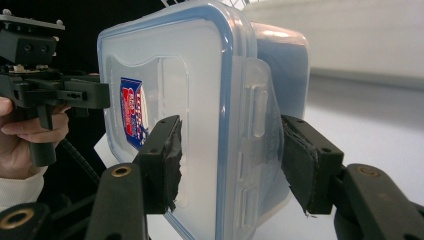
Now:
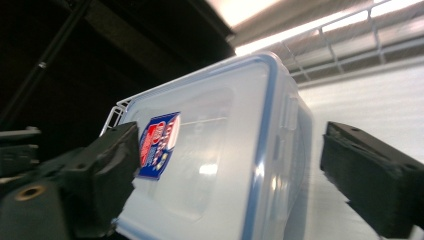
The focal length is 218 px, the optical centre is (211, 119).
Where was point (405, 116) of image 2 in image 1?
out of view
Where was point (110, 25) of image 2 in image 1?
out of view
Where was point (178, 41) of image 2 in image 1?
out of view
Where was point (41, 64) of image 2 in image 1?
out of view
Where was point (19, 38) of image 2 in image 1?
out of view
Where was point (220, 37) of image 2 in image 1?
out of view
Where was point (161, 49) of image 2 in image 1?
out of view
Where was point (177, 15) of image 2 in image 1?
out of view
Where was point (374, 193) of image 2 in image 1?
on the gripper
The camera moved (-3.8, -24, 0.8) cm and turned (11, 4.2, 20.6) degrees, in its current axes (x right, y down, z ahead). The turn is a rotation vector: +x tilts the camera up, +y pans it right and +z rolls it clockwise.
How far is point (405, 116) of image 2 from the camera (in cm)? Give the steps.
In image 1: out of view, so can't triangulate
Depth by eye ≈ 27.7 cm
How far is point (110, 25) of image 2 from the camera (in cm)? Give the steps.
In image 1: out of view, so can't triangulate
Depth by eye ≈ 120.3 cm
